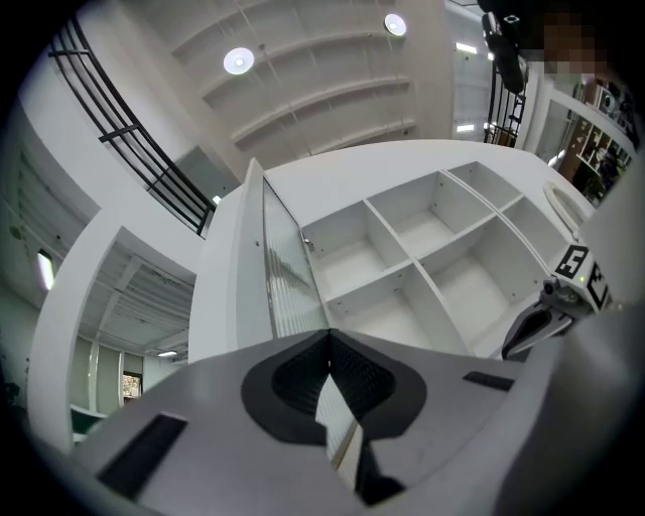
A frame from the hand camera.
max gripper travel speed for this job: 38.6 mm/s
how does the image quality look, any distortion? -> it's bright enough to see clearly, but the wide lens bends straight lines and the corners go black.
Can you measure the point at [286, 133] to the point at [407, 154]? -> 3590 mm
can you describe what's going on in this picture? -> it's a fisheye view from a gripper in a big white indoor space, with dark jaws at the bottom. ahead is a white cabinet with several compartments and a ribbed, see-through panel at its left side. a second gripper with black and white square markers shows on the right, and there are black railings and round ceiling lights above.
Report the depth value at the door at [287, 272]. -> 254 mm
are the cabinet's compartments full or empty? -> they look empty
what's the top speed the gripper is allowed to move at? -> 38.6 mm/s
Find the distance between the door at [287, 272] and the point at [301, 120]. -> 4508 mm
